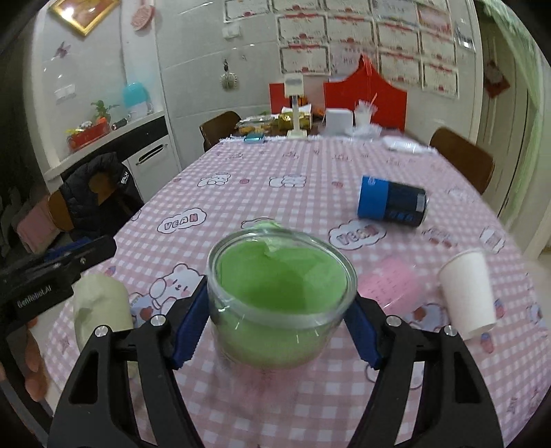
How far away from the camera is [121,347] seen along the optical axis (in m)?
0.056

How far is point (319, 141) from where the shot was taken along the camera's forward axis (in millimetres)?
659

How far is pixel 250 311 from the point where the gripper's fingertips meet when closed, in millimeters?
52

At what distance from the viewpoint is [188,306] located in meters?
0.085

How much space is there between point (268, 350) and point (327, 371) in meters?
0.121

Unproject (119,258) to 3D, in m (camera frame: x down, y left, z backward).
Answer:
(0.059, 0.268, -0.292)

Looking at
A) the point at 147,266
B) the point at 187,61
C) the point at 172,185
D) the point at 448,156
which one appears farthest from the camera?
the point at 187,61

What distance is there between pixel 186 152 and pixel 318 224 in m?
1.399

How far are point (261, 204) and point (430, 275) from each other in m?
0.298

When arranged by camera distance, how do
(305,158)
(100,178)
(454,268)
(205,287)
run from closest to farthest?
1. (205,287)
2. (454,268)
3. (305,158)
4. (100,178)

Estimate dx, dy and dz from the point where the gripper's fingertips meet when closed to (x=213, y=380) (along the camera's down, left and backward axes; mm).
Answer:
(112, 60, -27)

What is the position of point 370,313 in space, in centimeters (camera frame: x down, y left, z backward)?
(3.9, -4.2, -8.1)

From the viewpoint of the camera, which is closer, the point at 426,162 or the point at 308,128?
the point at 426,162

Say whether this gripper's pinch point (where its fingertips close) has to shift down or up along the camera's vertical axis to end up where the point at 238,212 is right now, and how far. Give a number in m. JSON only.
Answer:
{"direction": "up", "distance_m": 0.057}

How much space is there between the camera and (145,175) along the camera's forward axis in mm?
1145

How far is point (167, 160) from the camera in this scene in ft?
4.383

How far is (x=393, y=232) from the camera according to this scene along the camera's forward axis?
0.970 ft

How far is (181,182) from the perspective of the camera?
19.24 inches

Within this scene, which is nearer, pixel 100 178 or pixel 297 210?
pixel 297 210

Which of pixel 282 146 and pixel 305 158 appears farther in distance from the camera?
pixel 282 146

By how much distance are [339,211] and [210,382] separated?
12.23 inches

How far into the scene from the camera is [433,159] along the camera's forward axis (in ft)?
1.750

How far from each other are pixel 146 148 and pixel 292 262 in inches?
54.98

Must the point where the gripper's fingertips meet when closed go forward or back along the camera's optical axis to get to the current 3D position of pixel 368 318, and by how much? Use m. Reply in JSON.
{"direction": "back", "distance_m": 0.051}

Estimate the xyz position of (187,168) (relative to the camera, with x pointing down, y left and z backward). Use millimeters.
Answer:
(-162, 251, -564)

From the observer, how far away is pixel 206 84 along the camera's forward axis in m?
1.070

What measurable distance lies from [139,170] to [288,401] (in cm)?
136.7
